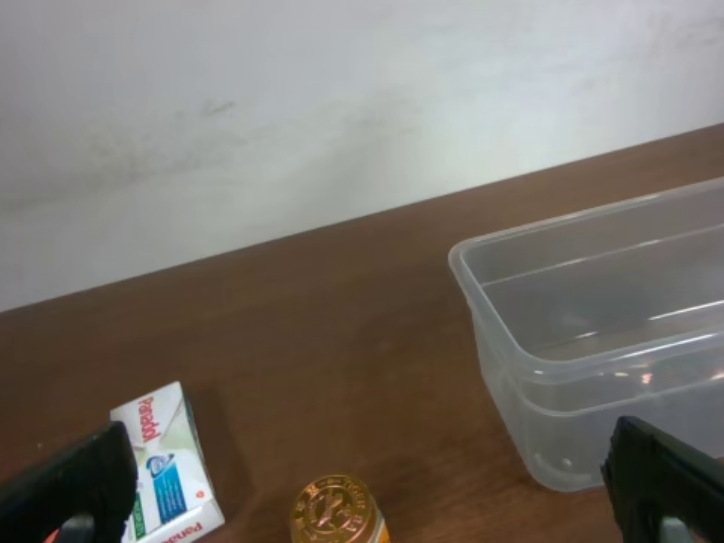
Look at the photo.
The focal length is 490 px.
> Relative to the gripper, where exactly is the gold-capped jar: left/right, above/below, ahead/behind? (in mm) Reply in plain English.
The move that takes the tool tip to the gold-capped jar, in its own frame, is 17 millimeters to the left, 121 millimeters down and 78 millimeters forward.
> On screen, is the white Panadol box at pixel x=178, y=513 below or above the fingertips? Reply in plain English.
The white Panadol box at pixel x=178, y=513 appears below the fingertips in the picture.
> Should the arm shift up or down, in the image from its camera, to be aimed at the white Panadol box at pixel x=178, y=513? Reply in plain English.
To be aimed dead at the white Panadol box, I should move in my camera view down.
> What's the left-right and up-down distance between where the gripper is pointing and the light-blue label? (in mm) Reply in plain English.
Pointing the fingers straight at the light-blue label calls for a shift of 129 millimeters to the left and 161 millimeters down.
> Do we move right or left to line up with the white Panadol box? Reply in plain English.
Relative to my fingers, the white Panadol box is on my left.
